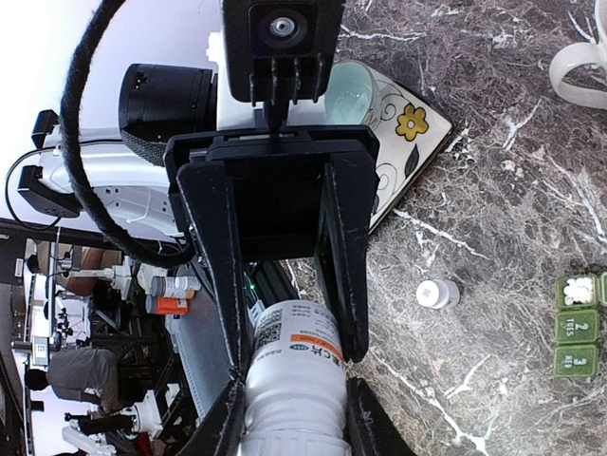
farther from lens, the spot at 491,188 or the spot at 57,362:
spot at 57,362
sensor-to-spot at 246,172 distance (m):
0.136
spatial distance the spot at 537,335 to the spot at 144,340 (m):
3.653
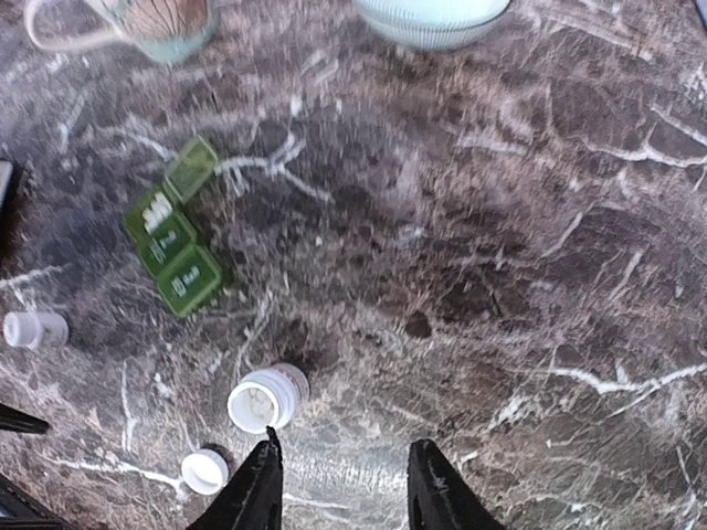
sensor-to-spot at 351,158 distance (m):
0.237
spatial distance the spot at 180,487 to the spot at 264,404 (m):
0.133
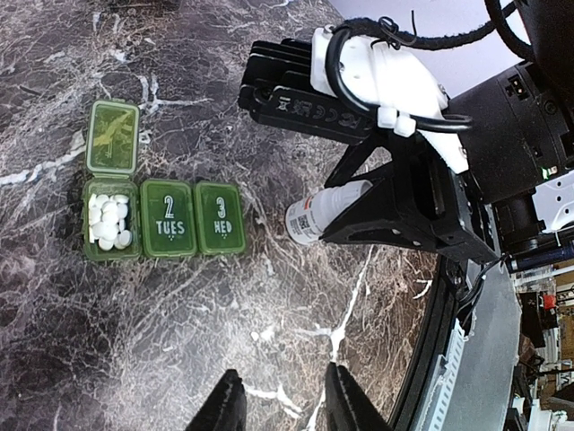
sensor-to-spot at 226,281 distance (m):
0.185
spatial distance the spot at 57,33 to the spot at 107,198 (m):
0.135
